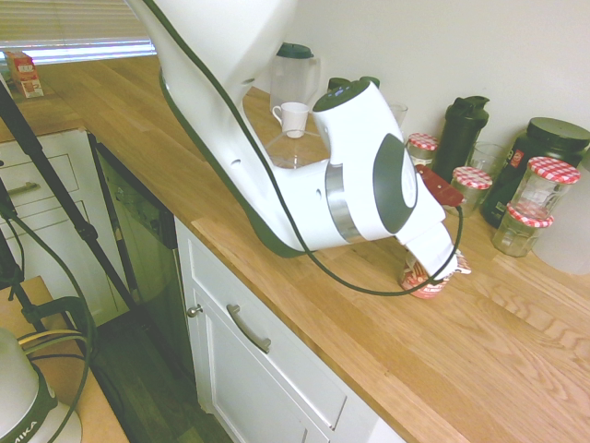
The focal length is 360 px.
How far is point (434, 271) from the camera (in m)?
0.45
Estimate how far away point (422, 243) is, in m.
0.43
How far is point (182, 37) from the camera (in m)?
0.22
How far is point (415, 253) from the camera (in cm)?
43.4
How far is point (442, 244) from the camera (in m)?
0.43
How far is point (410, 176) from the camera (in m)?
0.37
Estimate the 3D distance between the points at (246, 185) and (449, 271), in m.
0.28
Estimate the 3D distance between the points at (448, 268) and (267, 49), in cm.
34.0
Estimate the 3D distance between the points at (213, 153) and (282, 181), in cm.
8.7
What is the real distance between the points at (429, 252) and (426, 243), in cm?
1.2
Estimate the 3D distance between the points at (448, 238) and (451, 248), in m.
0.01
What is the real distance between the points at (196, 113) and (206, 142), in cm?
3.7
